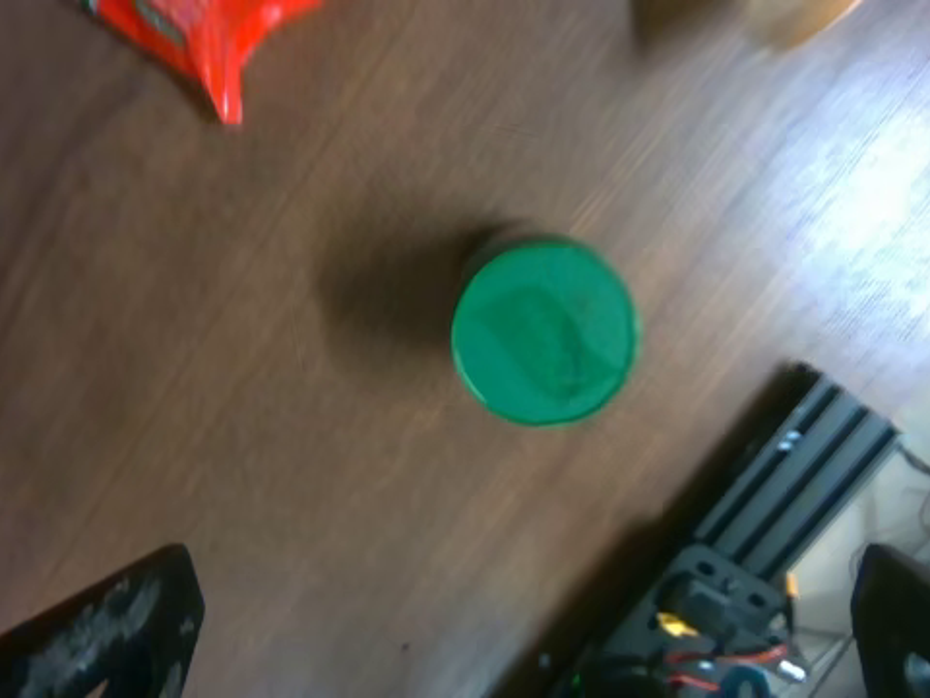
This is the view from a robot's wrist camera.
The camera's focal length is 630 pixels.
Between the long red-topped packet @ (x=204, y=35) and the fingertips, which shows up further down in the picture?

The fingertips are further down in the picture.

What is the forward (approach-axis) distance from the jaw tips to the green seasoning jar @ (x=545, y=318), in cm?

It's 12.8 centimetres.

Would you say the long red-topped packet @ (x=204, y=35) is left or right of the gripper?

Left.

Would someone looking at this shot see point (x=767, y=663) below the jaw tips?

Yes.

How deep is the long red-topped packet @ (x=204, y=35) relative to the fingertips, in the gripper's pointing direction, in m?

0.189 metres in the pointing direction.

